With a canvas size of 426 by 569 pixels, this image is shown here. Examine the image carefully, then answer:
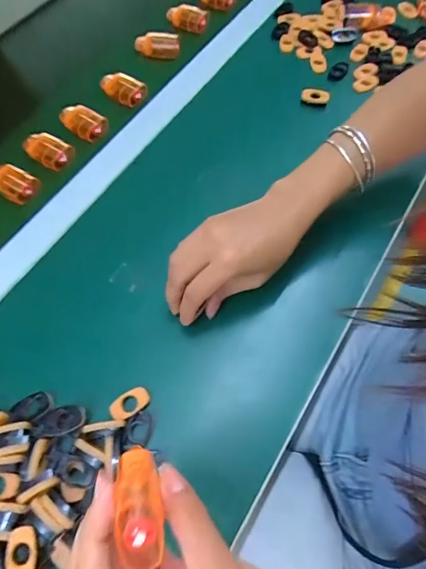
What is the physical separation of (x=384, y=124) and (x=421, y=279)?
0.152m

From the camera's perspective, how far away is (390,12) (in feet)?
1.825

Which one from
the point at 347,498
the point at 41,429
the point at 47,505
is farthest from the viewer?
the point at 347,498

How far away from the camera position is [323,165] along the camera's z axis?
1.090 ft

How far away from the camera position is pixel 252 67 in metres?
0.497

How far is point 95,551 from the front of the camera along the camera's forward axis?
167 millimetres

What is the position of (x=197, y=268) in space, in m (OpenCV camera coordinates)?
(-0.012, -0.013, 0.307)

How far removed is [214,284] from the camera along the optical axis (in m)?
0.305

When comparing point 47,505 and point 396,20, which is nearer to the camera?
point 47,505

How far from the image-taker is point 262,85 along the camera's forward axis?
50.7cm

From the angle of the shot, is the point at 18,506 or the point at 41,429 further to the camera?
the point at 41,429

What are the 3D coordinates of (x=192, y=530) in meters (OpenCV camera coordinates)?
(-0.010, 0.116, 0.181)

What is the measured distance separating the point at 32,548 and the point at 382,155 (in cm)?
43.0

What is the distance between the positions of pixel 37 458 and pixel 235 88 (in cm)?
48.1

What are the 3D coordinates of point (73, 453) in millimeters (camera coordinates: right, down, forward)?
(-109, 132, 300)

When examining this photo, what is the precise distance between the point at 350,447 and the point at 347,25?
1.828ft

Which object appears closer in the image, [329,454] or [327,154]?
[327,154]

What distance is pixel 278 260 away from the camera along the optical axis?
329mm

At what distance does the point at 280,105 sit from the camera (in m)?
0.517

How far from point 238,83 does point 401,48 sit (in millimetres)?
234

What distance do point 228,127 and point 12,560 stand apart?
539 millimetres

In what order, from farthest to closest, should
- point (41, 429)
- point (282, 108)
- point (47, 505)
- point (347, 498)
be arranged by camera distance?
point (282, 108) > point (347, 498) > point (41, 429) > point (47, 505)

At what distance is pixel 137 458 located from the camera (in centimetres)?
20.3
